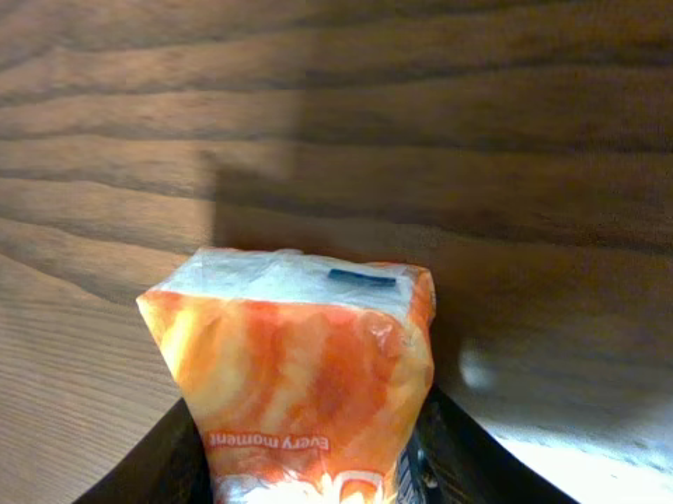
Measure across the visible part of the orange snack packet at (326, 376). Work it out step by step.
True size: about 4.0 cm
Edge pixels: (173, 376), (431, 376)
Size in pixels = 431 - 173 = 258 px
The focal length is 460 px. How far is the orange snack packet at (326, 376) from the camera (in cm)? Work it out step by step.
Distance = focal length * true size / size in pixels = 460 * 4.0 / 258 = 7.1 cm
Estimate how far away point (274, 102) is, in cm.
8.2
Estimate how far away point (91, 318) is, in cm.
13.3
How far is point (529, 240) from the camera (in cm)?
7.0
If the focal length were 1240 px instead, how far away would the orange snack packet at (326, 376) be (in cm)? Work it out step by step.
Distance = focal length * true size / size in pixels = 1240 * 4.0 / 258 = 19.2 cm
